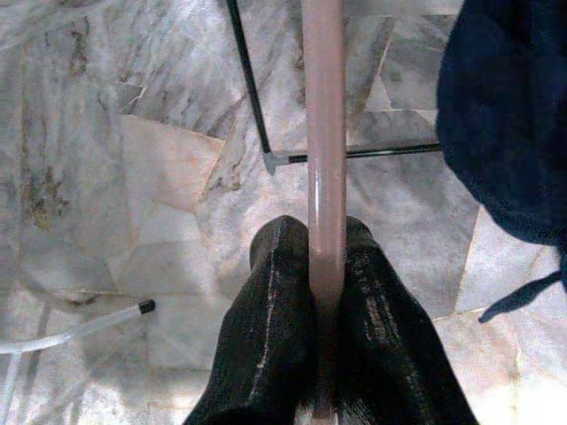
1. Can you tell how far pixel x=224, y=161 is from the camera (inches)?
32.0 inches
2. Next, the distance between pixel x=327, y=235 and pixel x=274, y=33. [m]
0.947 metres
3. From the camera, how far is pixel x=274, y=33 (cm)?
89.9 centimetres
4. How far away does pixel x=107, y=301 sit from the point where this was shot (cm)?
76.4 centimetres
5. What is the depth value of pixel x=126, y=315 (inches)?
29.1 inches
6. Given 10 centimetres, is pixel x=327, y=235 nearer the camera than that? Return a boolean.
true
